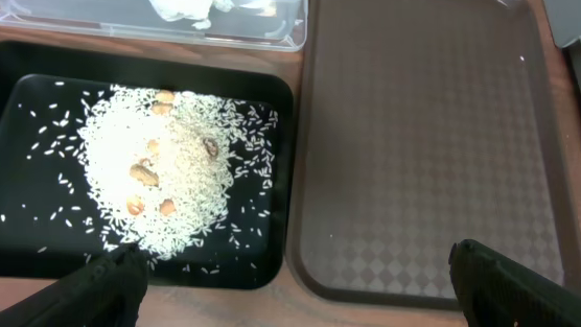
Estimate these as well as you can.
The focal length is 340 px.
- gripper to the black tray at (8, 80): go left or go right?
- left
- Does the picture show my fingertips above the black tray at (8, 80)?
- no
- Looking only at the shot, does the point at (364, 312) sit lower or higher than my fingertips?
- lower
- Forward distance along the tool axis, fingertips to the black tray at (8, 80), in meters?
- about 0.231 meters
